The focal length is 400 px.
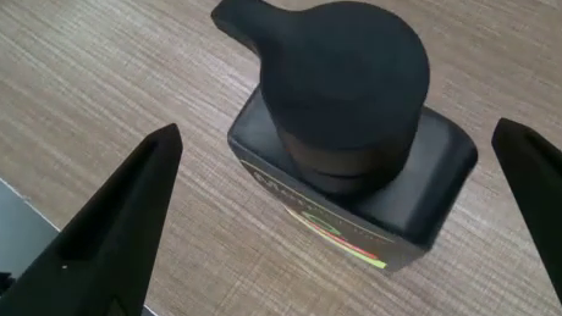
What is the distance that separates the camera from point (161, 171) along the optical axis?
0.356 feet

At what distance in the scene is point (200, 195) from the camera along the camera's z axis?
217 millimetres

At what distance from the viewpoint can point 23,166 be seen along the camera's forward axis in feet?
0.795

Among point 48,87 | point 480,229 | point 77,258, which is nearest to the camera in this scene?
point 77,258

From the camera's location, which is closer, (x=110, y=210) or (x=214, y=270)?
(x=110, y=210)

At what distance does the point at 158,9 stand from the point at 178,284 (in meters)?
0.175

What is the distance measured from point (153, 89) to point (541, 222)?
214 mm

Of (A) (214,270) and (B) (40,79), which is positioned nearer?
(A) (214,270)

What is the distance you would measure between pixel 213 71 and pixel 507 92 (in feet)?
0.545

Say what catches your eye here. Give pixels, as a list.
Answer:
- black bottle (341,120)

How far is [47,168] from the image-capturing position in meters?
0.239

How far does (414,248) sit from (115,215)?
7.0 cm

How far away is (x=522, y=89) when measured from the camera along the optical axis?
0.668 feet

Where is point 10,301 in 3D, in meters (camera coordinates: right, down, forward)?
(-0.045, 0.024, 0.069)

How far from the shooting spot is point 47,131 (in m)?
0.248

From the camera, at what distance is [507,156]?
0.109 meters

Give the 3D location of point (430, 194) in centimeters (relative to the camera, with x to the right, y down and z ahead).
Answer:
(3.6, 0.9, 9.4)

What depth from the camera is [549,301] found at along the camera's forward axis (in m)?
0.171
